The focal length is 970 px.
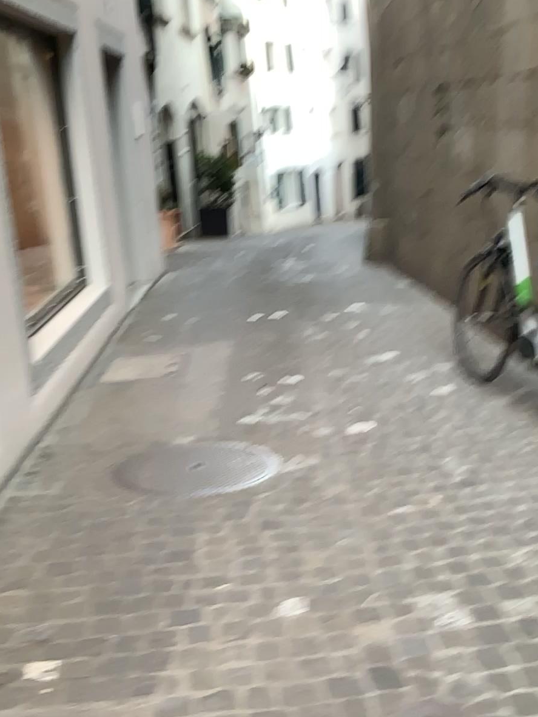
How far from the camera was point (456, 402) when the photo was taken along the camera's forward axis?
477 centimetres

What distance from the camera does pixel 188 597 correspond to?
3.06m

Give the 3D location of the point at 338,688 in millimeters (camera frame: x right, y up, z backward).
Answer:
(180, -865, -2501)

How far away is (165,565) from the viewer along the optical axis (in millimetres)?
3294

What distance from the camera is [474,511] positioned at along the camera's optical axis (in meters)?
3.48

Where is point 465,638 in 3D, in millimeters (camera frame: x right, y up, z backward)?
(550, -786, -2661)

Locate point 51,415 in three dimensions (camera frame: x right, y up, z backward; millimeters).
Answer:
(-1068, -284, -4843)

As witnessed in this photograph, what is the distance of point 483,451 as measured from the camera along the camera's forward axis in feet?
13.3

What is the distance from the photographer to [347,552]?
3.27 meters

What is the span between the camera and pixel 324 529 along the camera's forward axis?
3468 mm

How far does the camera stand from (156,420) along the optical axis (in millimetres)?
4861

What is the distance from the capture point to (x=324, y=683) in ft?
8.29
